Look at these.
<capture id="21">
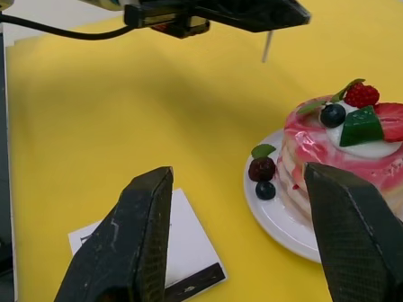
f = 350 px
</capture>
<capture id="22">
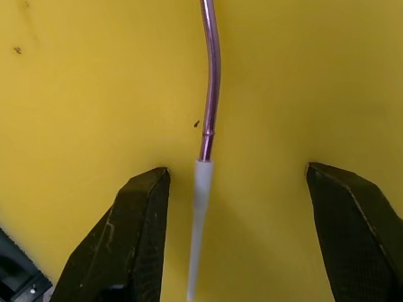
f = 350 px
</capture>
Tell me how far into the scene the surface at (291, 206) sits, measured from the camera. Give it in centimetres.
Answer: 10.2 centimeters
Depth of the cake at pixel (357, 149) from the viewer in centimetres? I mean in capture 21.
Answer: 19.1 centimeters
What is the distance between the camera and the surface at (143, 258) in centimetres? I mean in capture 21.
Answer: 6.3 centimeters
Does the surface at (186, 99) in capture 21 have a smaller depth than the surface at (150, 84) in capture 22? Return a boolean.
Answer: False
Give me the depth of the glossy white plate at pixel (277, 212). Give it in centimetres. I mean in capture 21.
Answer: 23.8 centimeters
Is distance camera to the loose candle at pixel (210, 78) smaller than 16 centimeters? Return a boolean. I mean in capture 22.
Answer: True
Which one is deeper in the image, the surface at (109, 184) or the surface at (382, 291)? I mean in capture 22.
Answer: The surface at (109, 184)
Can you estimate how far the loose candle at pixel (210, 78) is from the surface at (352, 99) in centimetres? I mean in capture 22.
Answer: 3.9 centimeters
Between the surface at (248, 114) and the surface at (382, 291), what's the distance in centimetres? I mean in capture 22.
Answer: 5.1 centimeters
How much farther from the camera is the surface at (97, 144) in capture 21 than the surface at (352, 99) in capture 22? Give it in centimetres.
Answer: 21.3 centimeters
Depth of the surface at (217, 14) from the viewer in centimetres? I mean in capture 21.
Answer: 22.3 centimeters
